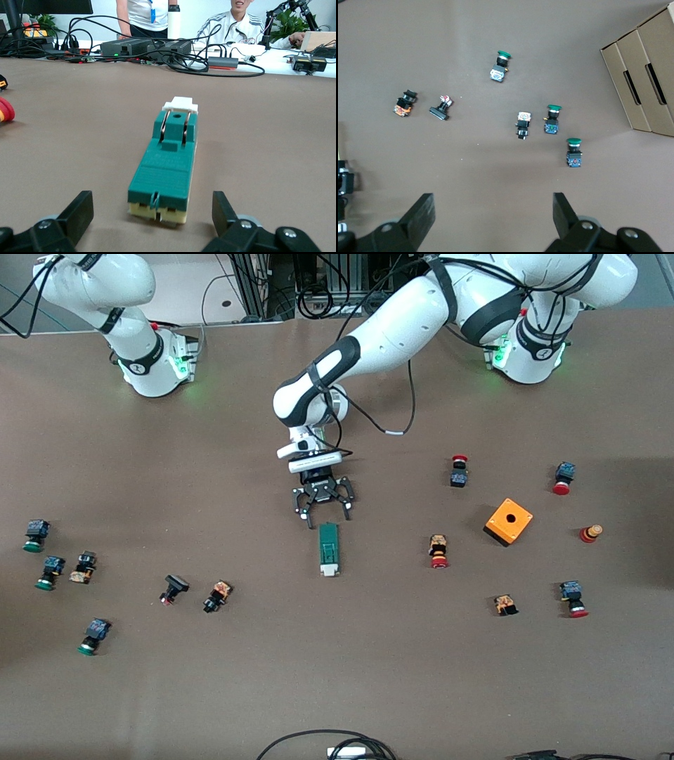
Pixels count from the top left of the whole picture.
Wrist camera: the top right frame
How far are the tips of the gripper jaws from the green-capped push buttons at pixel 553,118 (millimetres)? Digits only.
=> 424
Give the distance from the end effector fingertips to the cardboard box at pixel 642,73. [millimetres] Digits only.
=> 427
